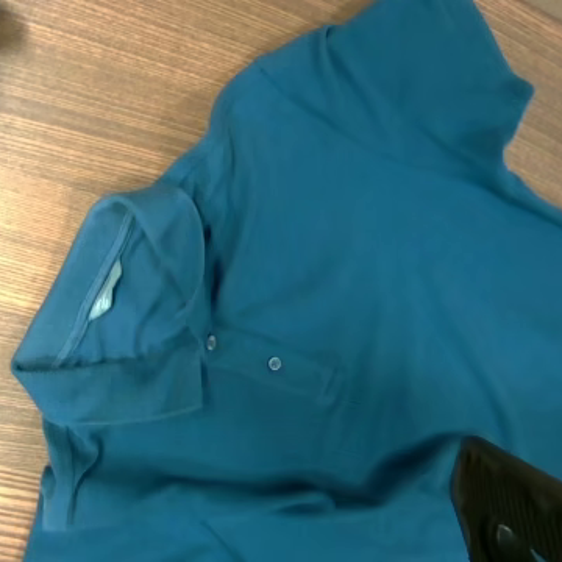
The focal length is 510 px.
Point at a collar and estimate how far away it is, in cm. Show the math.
Position in the image: (88, 389)
Edges: (111, 197), (111, 423)
Apparent span = 423 − 197 = 226 px
True span ≈ 17.4 cm
Distance from the camera = focal length × true span ÷ apparent span = 510 × 17.4 ÷ 226 = 39.3 cm
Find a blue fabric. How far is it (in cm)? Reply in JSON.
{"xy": [426, 317], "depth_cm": 45.9}
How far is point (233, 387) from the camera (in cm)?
42.0
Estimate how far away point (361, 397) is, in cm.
44.9
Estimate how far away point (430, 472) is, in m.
0.464
